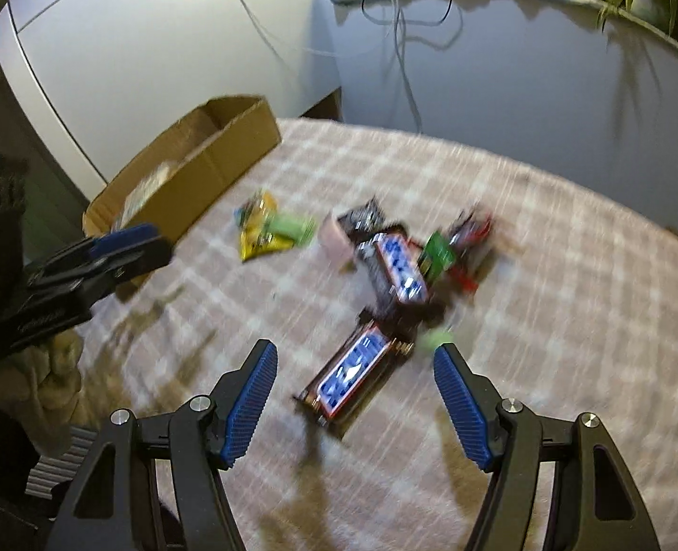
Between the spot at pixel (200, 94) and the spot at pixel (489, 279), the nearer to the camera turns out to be the spot at pixel (489, 279).
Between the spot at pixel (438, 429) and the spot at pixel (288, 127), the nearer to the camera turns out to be the spot at pixel (438, 429).
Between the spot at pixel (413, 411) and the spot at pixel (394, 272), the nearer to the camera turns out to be the spot at pixel (413, 411).
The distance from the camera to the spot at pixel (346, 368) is 151 millimetres.
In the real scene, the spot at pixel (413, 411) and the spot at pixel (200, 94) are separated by 551 millimetres, point to point.
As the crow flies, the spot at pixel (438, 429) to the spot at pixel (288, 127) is 368 millimetres.
